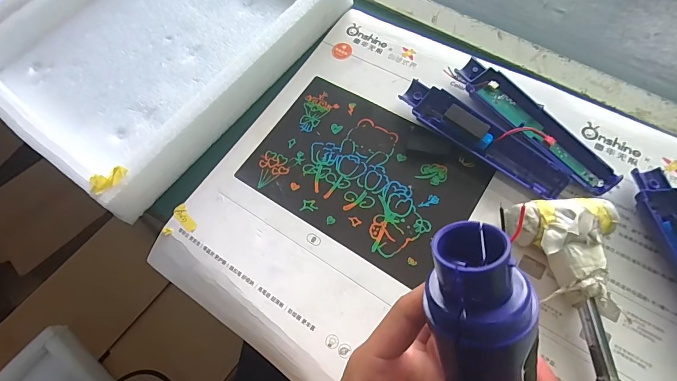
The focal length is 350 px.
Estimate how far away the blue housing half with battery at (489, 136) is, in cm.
33.1
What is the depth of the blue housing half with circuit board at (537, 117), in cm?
33.3
